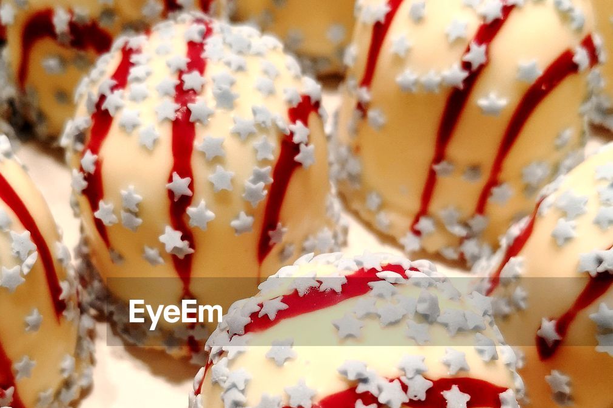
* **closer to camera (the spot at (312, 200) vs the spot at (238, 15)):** spot at (312, 200)
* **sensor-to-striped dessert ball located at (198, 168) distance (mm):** 153
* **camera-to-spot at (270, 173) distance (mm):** 156
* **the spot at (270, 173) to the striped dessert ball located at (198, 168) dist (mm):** 10
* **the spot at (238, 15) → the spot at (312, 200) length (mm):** 45
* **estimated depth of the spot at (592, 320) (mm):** 145
